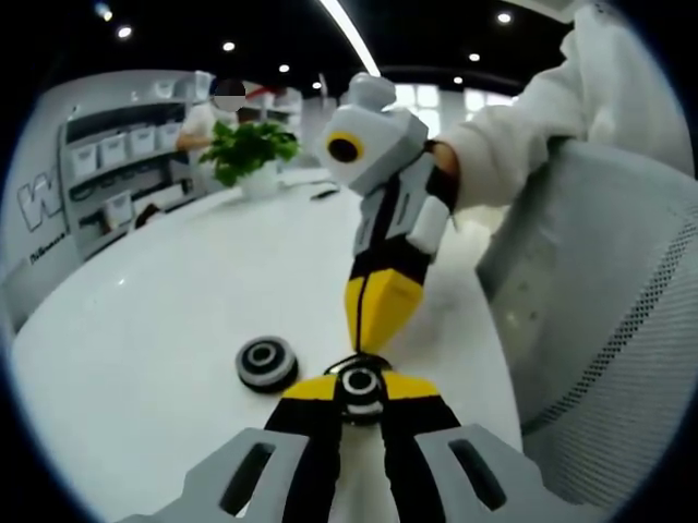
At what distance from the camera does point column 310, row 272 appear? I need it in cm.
About 26.9 centimetres from the camera.
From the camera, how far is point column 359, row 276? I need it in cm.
Depth: 15.6 centimetres.
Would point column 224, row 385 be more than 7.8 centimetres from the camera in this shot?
yes
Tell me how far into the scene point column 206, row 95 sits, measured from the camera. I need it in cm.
It's roughly 170.0 centimetres from the lens.
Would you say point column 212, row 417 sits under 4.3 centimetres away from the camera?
no
